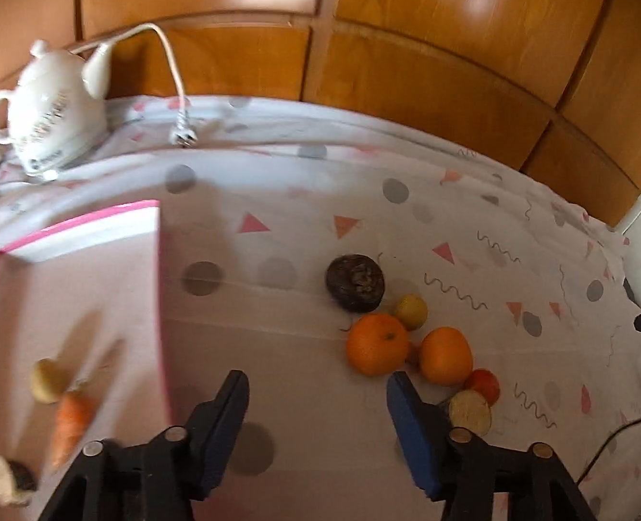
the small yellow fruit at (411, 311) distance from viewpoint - 19.9 centimetres.
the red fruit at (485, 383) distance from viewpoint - 16.6 centimetres.
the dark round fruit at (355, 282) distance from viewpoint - 20.0 centimetres.
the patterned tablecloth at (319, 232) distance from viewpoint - 25.4 centimetres.
